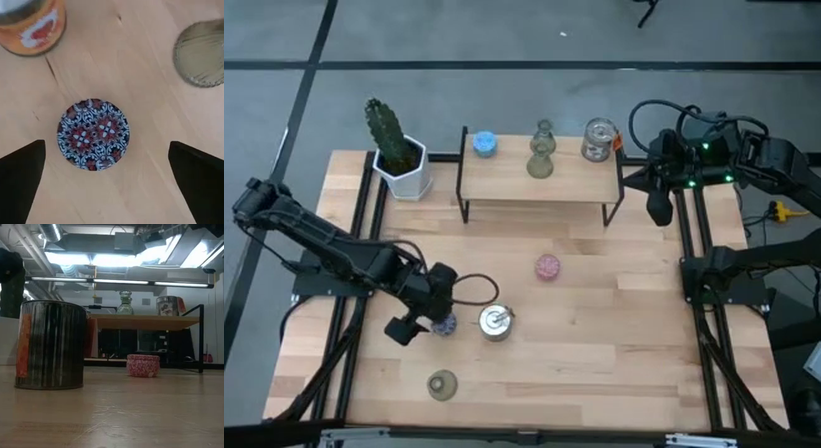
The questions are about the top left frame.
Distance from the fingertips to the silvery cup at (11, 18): 9.9 cm.
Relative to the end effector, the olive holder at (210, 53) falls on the right.
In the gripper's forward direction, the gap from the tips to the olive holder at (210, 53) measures 9.5 cm.
